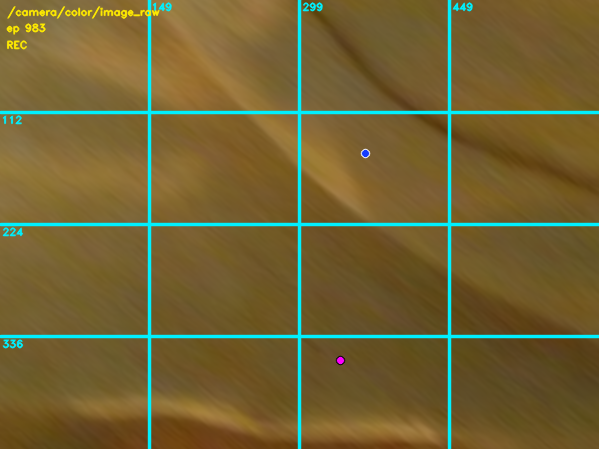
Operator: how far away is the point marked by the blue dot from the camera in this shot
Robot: About 0.076 metres.
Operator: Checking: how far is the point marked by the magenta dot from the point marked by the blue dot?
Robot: About 0.020 metres.
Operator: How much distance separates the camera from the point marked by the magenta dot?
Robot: About 0.082 metres.
